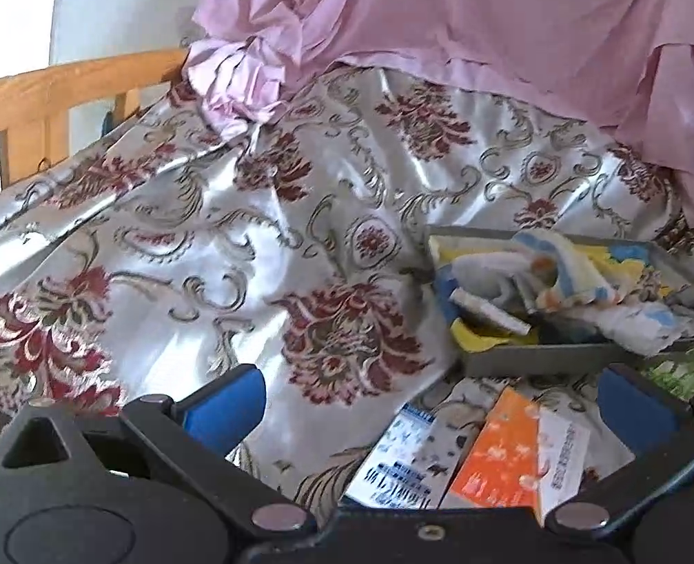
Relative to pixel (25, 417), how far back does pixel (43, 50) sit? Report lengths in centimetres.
117.1 centimetres.

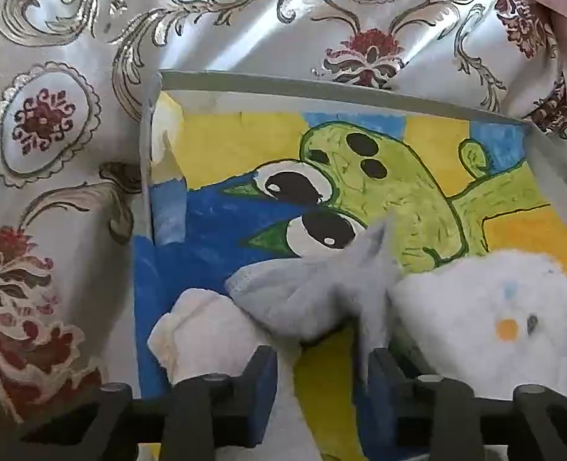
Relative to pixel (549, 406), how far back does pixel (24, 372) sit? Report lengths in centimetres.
9.0 centimetres.

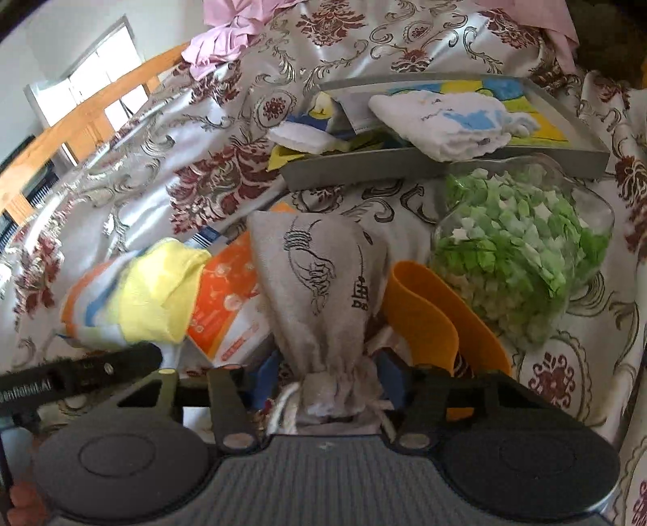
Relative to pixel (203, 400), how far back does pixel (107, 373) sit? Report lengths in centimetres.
5.0 centimetres.

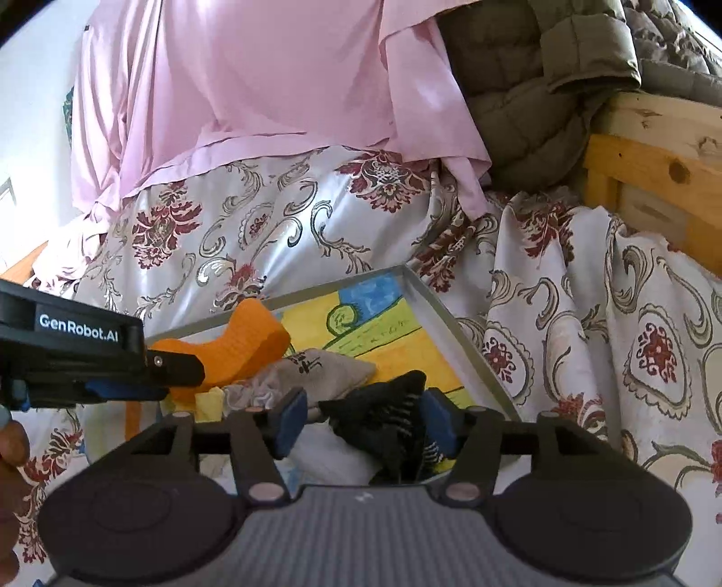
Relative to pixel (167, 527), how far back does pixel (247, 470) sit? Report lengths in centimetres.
2.3 centimetres.

